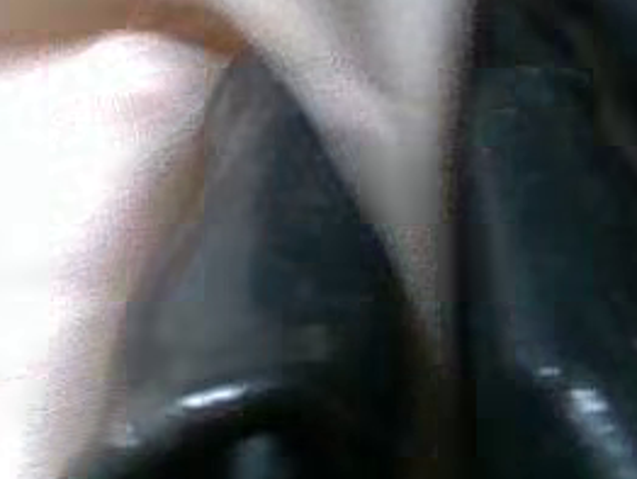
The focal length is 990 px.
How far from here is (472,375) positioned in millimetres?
58

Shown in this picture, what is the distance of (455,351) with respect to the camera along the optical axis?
0.06 metres

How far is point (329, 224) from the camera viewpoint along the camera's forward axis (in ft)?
0.19

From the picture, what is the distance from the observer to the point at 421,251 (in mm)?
59
